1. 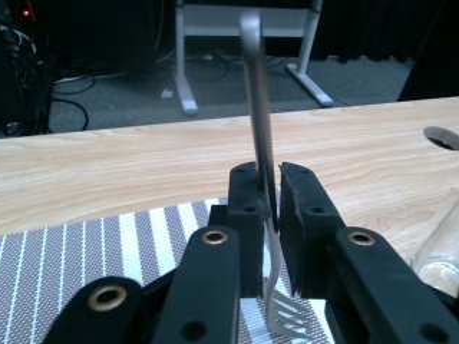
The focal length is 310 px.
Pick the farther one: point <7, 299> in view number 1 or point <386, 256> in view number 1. point <7, 299> in view number 1
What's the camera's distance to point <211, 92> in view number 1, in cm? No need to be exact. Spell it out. one hundred sixty-five centimetres
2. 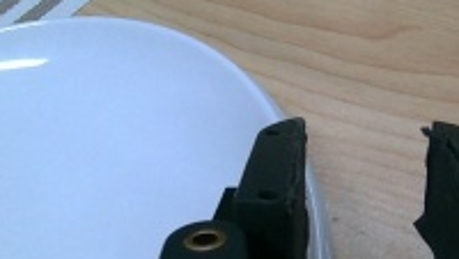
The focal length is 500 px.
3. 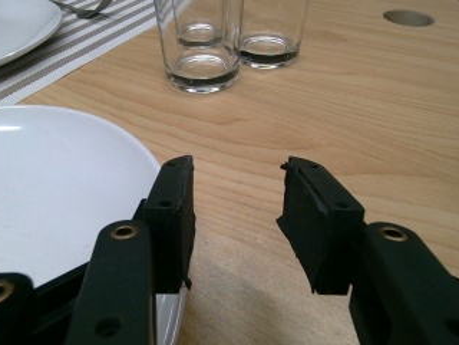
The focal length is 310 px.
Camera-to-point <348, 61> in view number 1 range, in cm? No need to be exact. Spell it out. two hundred seventeen centimetres
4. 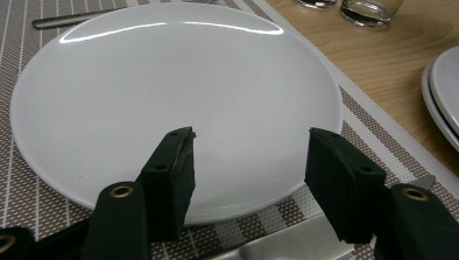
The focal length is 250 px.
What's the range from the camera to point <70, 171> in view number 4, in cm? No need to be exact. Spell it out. twelve centimetres
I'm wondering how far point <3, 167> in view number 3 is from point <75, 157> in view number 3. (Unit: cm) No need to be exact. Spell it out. four centimetres
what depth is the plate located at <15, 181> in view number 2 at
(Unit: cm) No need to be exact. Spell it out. nineteen centimetres
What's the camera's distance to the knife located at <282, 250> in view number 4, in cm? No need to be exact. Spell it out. eleven centimetres
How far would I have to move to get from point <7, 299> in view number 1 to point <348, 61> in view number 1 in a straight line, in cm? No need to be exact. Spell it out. two hundred thirty-seven centimetres
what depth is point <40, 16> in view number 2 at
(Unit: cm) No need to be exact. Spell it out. twenty-six centimetres
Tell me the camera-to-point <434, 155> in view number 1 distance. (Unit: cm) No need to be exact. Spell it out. thirty-four centimetres
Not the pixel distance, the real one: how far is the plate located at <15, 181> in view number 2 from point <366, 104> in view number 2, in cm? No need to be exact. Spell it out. thirteen centimetres
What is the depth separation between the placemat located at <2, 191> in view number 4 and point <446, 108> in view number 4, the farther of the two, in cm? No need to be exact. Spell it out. four centimetres
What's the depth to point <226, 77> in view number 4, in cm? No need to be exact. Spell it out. nineteen centimetres
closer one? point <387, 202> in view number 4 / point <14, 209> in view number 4 point <387, 202> in view number 4
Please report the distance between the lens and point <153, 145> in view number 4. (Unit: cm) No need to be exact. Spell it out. fourteen centimetres
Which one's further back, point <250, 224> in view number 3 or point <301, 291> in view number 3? point <250, 224> in view number 3
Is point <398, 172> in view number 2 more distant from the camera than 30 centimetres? no
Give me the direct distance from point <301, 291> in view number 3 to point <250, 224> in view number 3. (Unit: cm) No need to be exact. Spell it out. four centimetres
